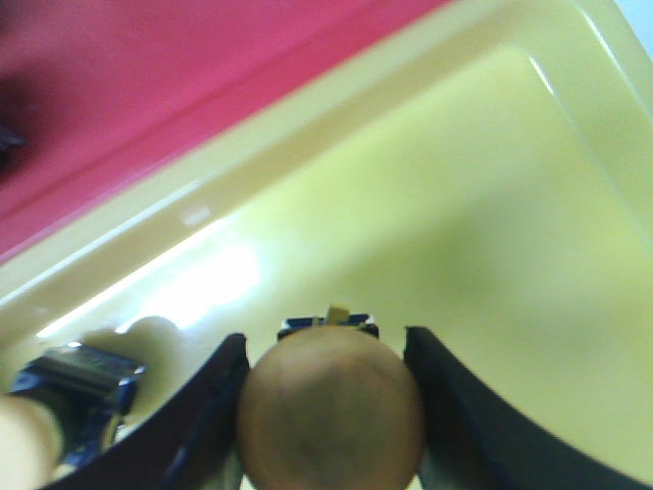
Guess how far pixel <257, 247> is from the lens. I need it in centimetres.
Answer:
I'd say 21.7 cm.
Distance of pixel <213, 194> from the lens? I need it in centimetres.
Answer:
19.8 cm from the camera.
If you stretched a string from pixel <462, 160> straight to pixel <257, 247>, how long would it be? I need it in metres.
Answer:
roughly 0.097 m
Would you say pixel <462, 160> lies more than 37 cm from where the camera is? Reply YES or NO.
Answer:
NO.
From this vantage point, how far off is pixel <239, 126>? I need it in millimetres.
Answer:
Pixel <239, 126> sits about 188 mm away.
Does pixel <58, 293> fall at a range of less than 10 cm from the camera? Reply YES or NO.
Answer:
NO.
